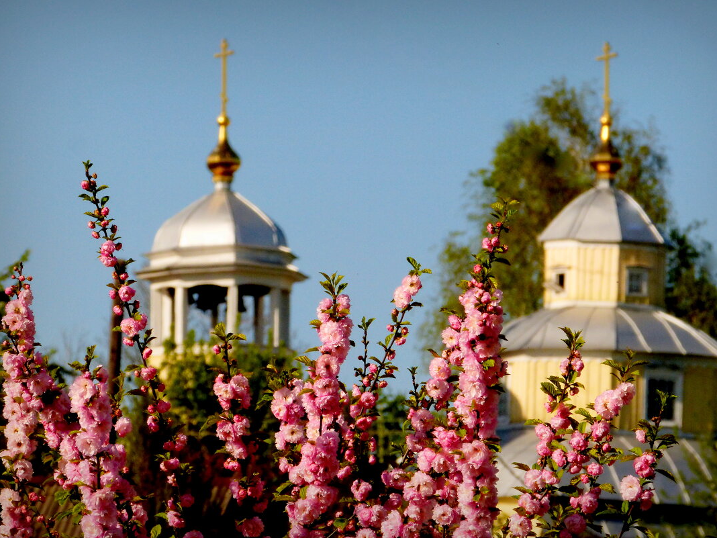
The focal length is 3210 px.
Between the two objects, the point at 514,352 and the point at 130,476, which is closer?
the point at 130,476

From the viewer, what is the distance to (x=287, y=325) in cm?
7125

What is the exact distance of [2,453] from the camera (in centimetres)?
1604

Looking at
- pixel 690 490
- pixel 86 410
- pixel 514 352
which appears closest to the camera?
pixel 86 410

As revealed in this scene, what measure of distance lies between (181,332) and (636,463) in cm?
5477

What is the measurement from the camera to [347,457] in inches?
601

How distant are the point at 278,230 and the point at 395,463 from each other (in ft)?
179

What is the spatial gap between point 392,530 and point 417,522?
0.48ft

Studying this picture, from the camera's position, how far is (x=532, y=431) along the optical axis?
65.6 m

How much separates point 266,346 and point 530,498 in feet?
171

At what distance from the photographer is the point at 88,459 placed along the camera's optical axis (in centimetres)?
1489

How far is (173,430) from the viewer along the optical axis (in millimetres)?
16018

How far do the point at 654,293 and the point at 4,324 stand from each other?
57.2m

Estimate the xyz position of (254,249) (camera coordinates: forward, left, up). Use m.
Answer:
(69.44, 2.26, 0.42)

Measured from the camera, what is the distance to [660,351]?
66.5 m

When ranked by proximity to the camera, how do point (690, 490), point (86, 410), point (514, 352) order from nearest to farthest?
point (86, 410) → point (690, 490) → point (514, 352)

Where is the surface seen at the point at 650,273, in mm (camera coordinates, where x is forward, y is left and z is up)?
(72420, -6596, -91)

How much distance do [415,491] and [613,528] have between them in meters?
44.2

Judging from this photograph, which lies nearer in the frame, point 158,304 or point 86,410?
point 86,410

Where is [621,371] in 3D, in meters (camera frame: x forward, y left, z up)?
(14.86, -1.22, -0.48)

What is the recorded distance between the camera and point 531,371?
67865mm

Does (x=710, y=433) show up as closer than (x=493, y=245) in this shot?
No

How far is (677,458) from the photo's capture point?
6326 cm
